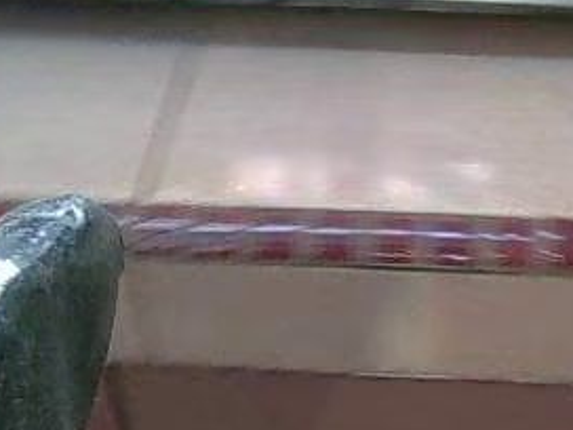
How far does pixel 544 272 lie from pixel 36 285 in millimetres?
233

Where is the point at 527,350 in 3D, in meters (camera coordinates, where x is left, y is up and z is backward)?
(-0.090, -0.050, -0.312)

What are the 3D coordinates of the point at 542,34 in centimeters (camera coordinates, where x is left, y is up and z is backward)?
(-11.3, 8.0, -36.8)

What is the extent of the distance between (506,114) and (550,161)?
31 millimetres

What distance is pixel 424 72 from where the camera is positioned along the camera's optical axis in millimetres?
351

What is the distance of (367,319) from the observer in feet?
1.017

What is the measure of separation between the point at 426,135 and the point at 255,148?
0.213ft

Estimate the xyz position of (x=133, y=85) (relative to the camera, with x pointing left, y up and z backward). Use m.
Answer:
(0.063, 0.054, -0.357)

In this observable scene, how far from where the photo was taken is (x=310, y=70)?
35.7 centimetres

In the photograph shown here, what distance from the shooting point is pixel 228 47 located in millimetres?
374

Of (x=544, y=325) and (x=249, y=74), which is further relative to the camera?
(x=249, y=74)

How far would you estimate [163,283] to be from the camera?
0.310m

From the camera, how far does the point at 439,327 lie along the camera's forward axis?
0.309m

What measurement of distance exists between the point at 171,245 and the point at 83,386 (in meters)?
0.210

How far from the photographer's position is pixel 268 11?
0.392m

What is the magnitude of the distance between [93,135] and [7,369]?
0.271 m

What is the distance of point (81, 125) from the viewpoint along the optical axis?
33.8 cm

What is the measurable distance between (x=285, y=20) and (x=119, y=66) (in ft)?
0.254

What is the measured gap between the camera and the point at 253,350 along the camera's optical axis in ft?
1.085

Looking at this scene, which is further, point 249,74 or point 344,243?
point 249,74
